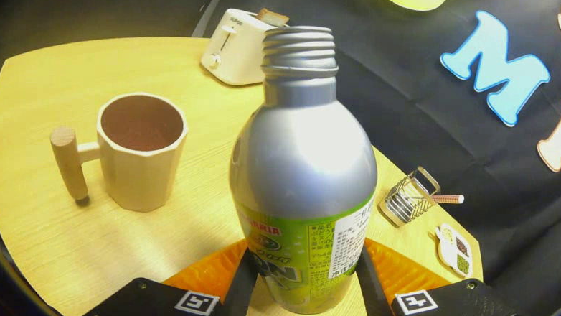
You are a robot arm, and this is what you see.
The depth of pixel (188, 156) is 31.6cm.
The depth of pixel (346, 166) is 7.7cm.
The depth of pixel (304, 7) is 65.2cm.
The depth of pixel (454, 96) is 51.2cm.
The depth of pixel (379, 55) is 59.2cm.
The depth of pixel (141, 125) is 22.7cm.
